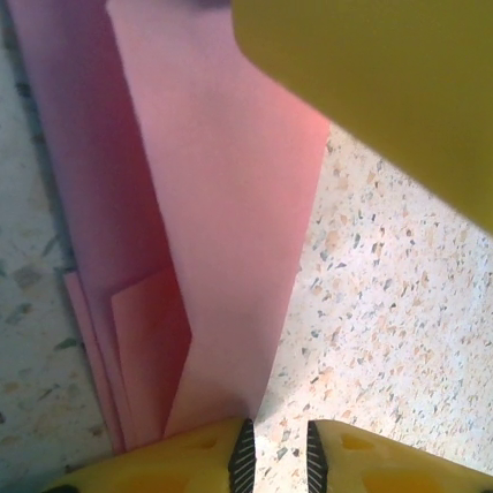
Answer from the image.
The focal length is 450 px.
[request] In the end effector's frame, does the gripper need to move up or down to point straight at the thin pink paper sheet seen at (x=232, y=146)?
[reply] Up.
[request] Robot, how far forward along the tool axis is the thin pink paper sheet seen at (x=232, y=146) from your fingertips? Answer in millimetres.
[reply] Approximately 9 millimetres.
